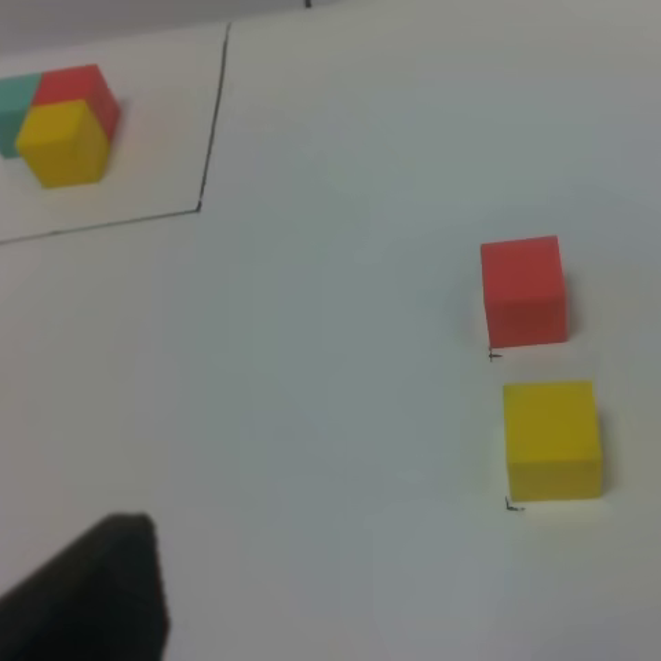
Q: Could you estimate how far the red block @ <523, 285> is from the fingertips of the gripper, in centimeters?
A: 29.9 cm
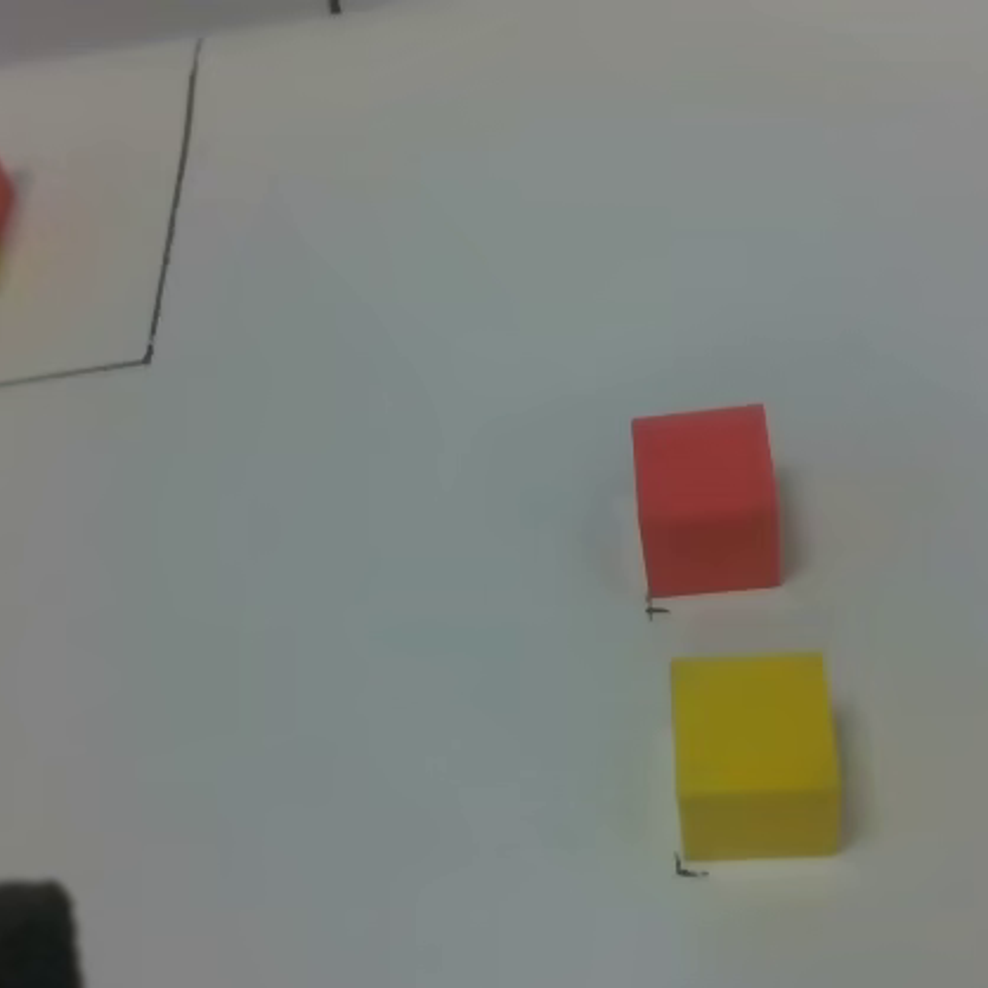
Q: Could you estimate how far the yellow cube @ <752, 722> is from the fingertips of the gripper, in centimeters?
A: 24.8 cm
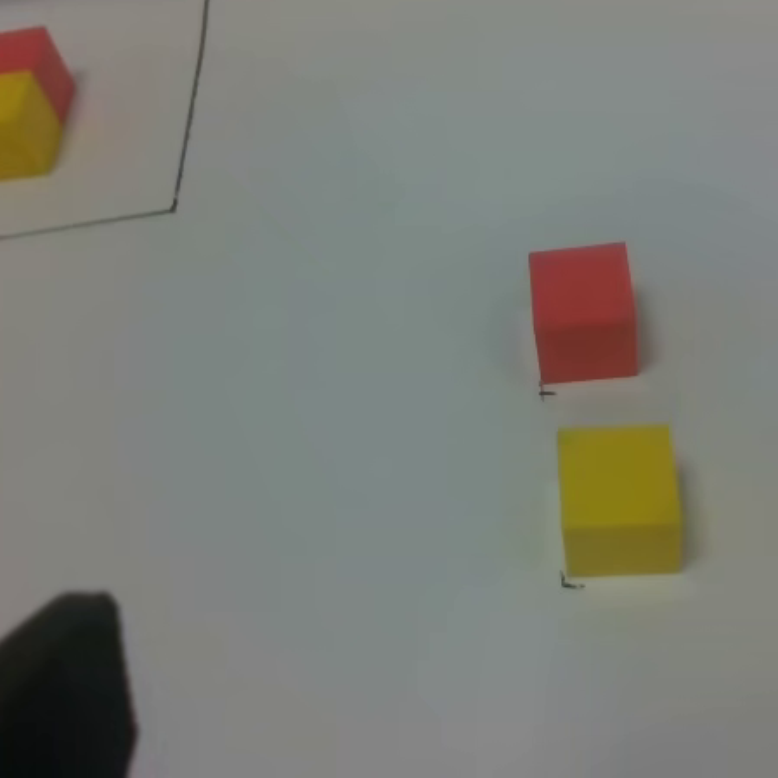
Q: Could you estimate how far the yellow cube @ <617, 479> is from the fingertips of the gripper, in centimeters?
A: 24.7 cm
